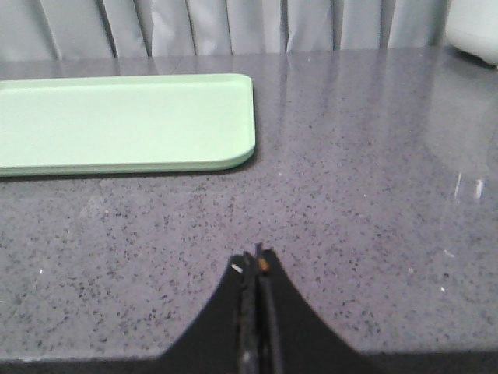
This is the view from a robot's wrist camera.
(1) How much does the wrist need to advance for the fingertips to be even with the tray located at [43, 125]?
Solution: Around 12.2 inches.
(2) From the jaws, how far left or right is the tray located at [43, 125]?
Solution: Left: 8.8 inches.
